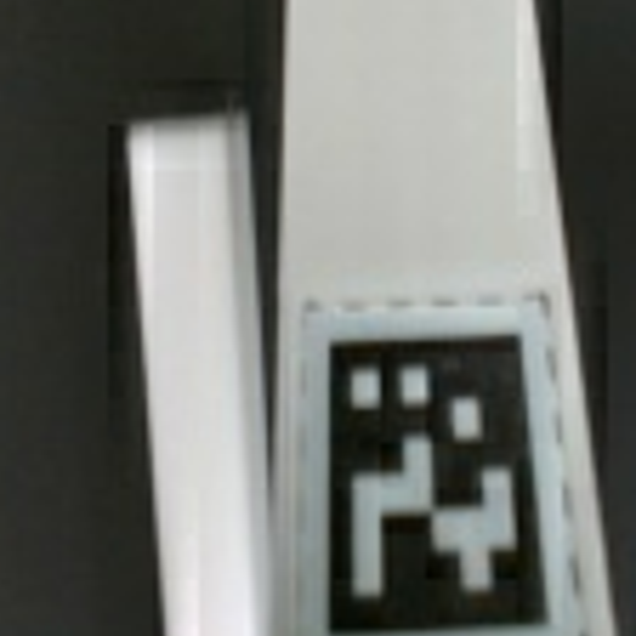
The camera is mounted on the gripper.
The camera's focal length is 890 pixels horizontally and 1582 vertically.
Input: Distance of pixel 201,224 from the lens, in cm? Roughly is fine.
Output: ~21 cm
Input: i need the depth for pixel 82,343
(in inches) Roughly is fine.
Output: ~9 in
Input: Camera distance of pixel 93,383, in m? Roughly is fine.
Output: ~0.23 m
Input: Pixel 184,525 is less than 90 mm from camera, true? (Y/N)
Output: N
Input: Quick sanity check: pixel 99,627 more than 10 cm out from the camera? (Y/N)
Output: Y
